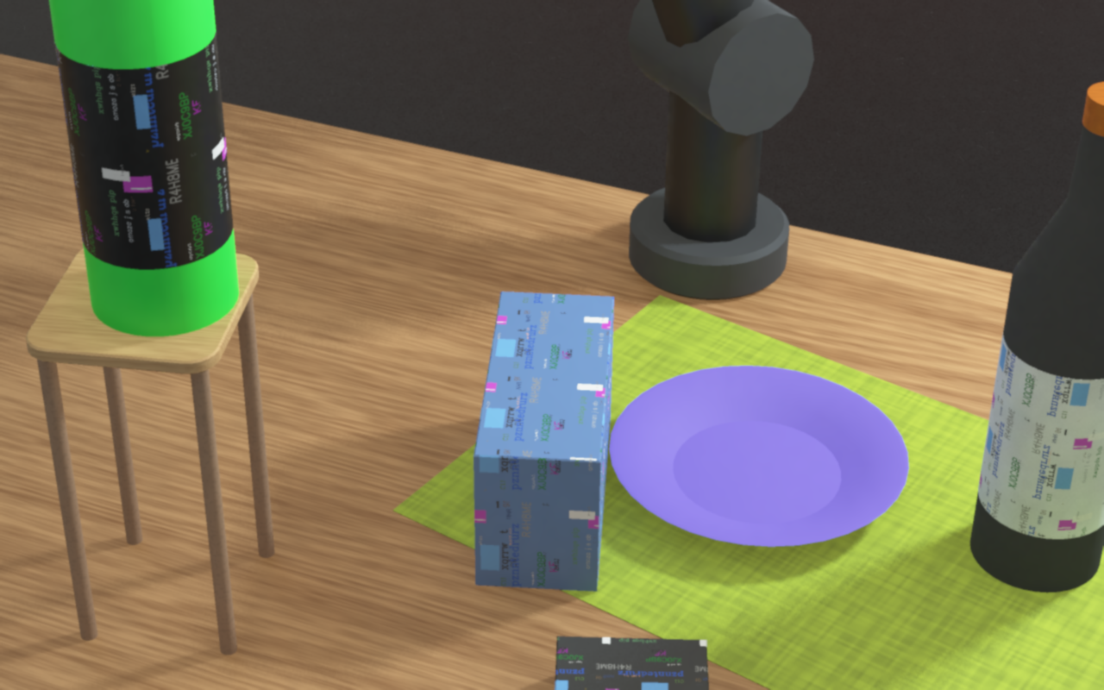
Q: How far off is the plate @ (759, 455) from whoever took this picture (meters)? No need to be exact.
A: 1.3 meters
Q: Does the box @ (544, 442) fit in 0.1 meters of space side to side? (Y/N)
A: Y
